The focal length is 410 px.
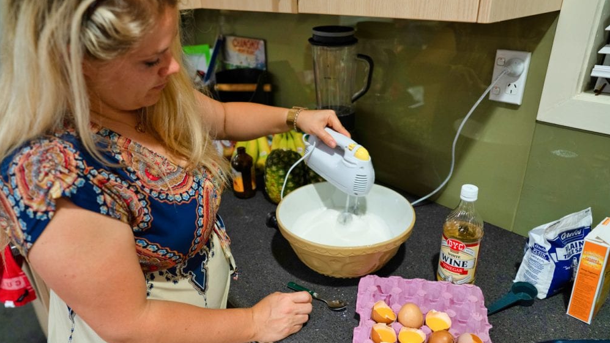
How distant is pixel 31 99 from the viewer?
54 cm

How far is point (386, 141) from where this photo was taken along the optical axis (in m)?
1.28

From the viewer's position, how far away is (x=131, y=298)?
588 millimetres

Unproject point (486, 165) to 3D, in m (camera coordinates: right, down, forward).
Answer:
(0.47, -0.01, 1.08)

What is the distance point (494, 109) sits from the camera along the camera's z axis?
3.33 ft

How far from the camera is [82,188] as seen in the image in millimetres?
543

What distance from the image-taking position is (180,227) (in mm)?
701

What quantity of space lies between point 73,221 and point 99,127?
0.60ft

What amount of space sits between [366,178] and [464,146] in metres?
0.38

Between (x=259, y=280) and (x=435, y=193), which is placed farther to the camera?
(x=435, y=193)

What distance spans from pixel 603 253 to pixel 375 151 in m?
0.70

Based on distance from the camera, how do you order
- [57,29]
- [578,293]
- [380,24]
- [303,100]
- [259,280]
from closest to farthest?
[57,29]
[578,293]
[259,280]
[380,24]
[303,100]

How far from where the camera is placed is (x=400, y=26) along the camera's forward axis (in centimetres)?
111

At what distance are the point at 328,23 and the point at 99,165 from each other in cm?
90

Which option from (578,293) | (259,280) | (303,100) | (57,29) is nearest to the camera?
(57,29)

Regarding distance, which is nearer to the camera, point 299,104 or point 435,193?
point 435,193

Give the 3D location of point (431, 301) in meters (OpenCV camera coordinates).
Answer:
(0.25, 0.26, 0.82)

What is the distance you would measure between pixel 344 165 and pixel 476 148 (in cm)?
41

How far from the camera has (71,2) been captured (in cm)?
49

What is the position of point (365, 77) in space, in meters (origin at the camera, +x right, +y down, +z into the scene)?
(0.18, -0.29, 1.25)

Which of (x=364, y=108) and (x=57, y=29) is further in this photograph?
(x=364, y=108)

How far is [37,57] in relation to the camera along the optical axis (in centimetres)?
51

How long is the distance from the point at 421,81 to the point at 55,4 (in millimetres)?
883
